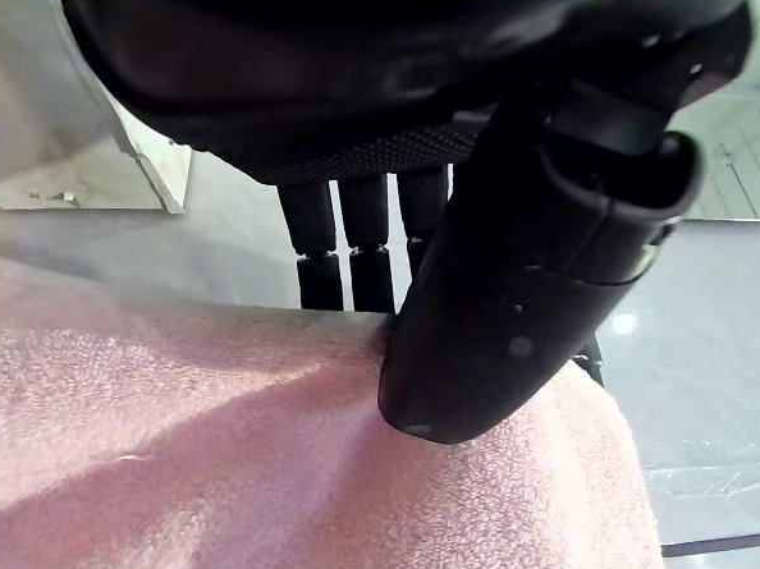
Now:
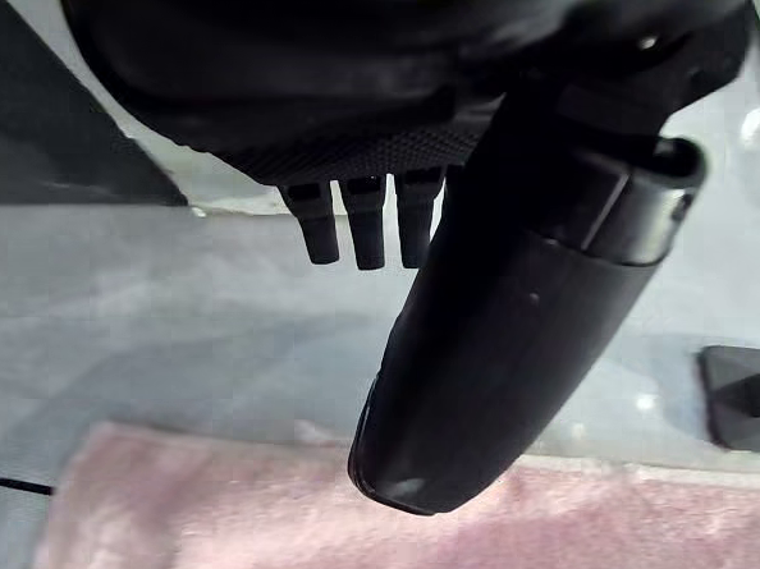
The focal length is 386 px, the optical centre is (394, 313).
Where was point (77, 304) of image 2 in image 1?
out of view
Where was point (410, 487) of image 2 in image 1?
on the gripper
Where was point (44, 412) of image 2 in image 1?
out of view
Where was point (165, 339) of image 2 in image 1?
out of view
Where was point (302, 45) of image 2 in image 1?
on the gripper
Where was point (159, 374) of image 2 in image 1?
out of view
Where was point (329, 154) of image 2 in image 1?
on the gripper
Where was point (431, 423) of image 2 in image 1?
on the gripper
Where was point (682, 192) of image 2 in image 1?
on the gripper
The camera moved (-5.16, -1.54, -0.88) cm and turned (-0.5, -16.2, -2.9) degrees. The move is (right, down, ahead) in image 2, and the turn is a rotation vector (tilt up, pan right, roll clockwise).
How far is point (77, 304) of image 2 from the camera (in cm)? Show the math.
Match in image 1: out of view, so can't triangulate
Depth ≈ 26.8 cm
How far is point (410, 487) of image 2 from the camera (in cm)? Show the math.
Match in image 1: it moves with the camera, so can't triangulate
Depth ≈ 7.3 cm
